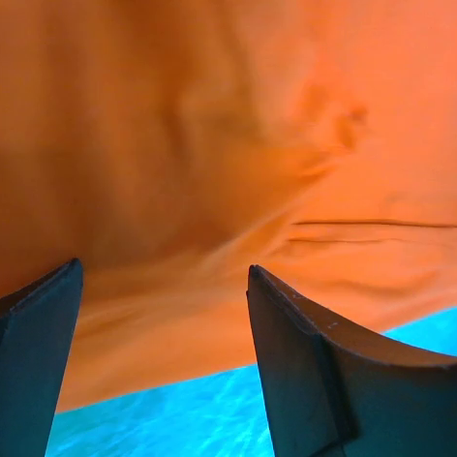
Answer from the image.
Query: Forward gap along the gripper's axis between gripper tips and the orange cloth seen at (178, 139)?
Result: Looks like 3.9 cm.
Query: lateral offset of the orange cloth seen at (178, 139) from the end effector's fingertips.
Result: Maybe 0.5 cm right.
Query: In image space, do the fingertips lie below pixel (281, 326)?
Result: No.
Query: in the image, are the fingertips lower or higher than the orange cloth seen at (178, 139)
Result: In the image, the fingertips appear lower than the orange cloth seen at (178, 139).
